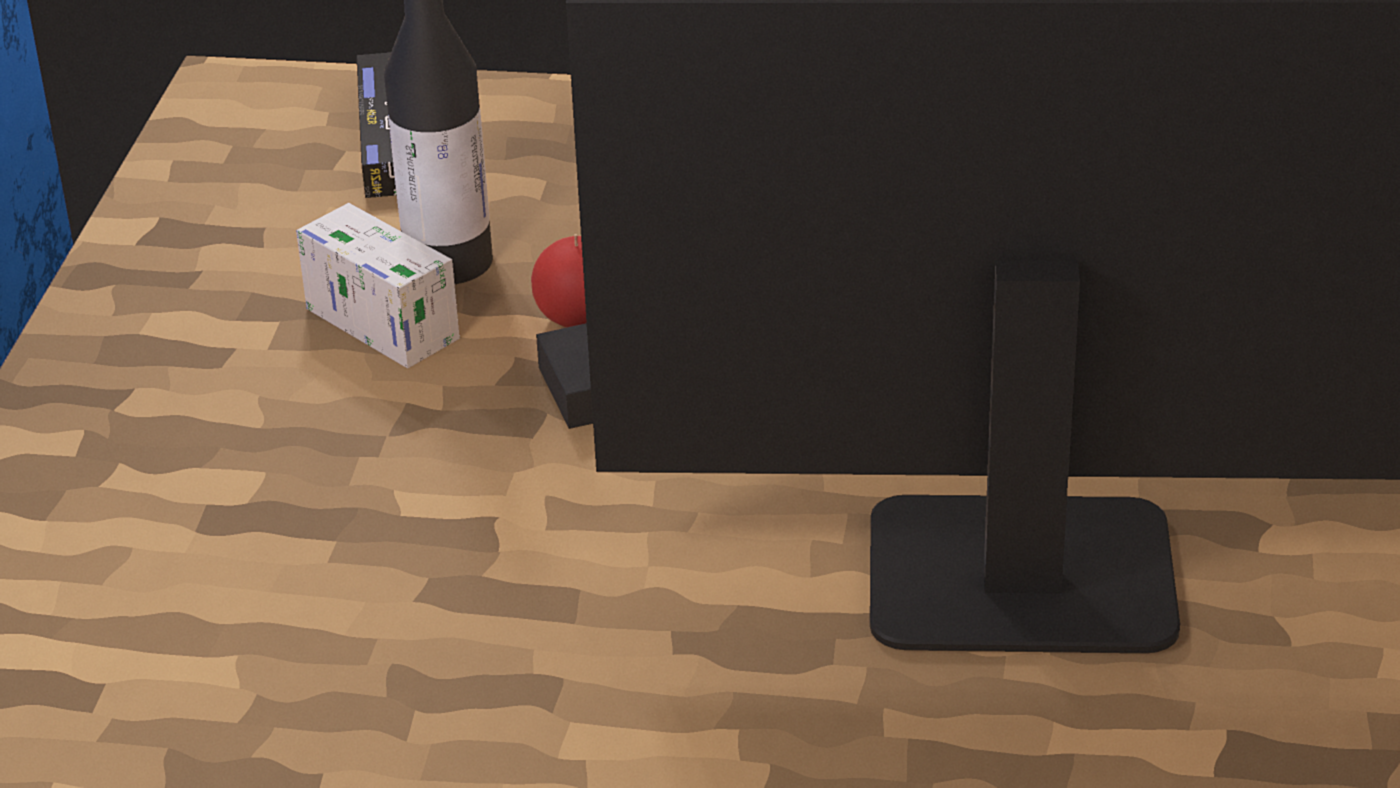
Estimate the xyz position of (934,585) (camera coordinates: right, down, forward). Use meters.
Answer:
(0.169, 0.138, 2.058)

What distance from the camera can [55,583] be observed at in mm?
2105

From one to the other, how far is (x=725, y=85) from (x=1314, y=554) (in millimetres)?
591

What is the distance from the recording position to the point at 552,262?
2.314 m

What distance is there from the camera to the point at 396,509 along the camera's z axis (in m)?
2.164

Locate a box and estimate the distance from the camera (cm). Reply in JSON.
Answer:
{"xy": [378, 284], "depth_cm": 228.6}

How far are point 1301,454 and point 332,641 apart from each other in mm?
700

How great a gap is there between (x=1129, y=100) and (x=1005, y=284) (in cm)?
14.9

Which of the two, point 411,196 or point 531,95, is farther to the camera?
point 531,95

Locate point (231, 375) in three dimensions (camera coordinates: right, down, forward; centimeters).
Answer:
(-38.1, -1.5, 231.3)

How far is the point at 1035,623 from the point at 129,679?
64.3cm

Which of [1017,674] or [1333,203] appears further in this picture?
[1017,674]

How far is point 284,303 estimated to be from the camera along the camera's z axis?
2.395 metres

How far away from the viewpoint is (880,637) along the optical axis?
201.8 cm

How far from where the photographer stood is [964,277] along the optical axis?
192.2 cm

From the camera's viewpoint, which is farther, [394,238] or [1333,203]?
[394,238]

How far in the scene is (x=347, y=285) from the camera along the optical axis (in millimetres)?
2321

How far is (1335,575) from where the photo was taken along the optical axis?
2.069 m
